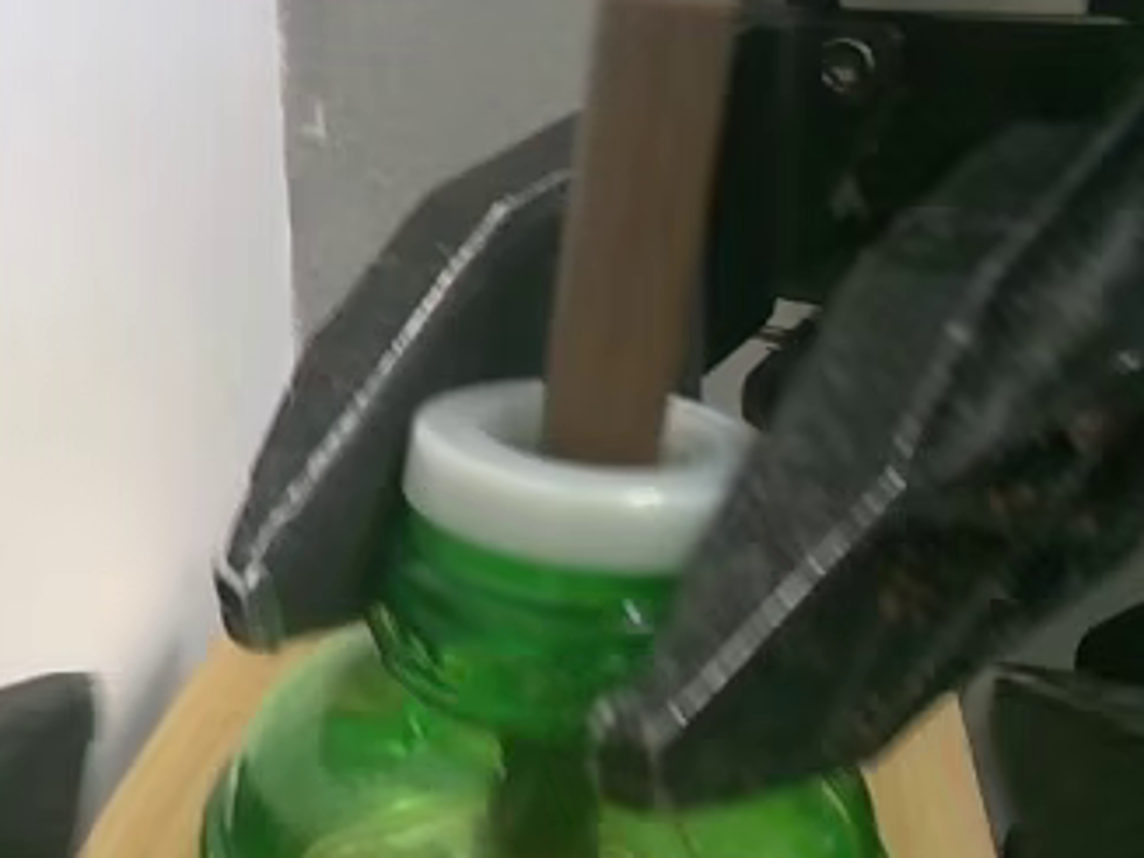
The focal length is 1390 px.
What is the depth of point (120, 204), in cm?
48.4
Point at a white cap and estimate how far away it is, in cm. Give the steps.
Location: (481, 478)
Edges: (406, 459), (726, 496)
Apparent span = √((726 - 406)² + (496 - 459)²) = 322 px
Actual span ≈ 1.9 cm
Distance = focal length · actual span / apparent span = 1390 · 1.9 / 322 = 8.2 cm
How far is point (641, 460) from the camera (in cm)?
8.5
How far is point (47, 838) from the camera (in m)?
0.09
